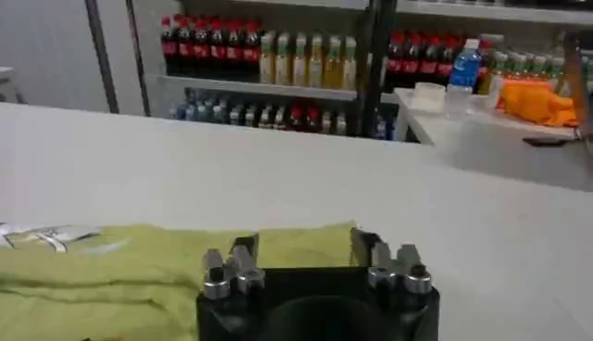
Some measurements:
Is distance camera to the spot at 326,62 smaller than 10 feet? (yes/no) Yes.
Q: distance between the spot at 471,37 and the spot at 26,73 (feet)? Reply in plain English. As the crow flies, the spot at 471,37 to the spot at 26,73 is 9 feet.
If you measured straight from the spot at 326,62 to the spot at 169,282 with a ruler, what would you get (feet)? Reply in plain English. The segment joining the spot at 326,62 and the spot at 169,282 has a length of 4 feet.
Please compute the straight-line distance between the spot at 107,255 and the spot at 435,78. Measure in feet. Reply in plain English. In the real scene, the spot at 107,255 and the spot at 435,78 are separated by 4 feet, point to point.
Depth reading at the spot at 435,78 (feet)? Reply in plain English. The spot at 435,78 lies at roughly 4 feet from the camera.
The spot at 471,37 is how far from the camera (feet)? Reply in plain English. The spot at 471,37 appears at a camera distance of 4 feet.
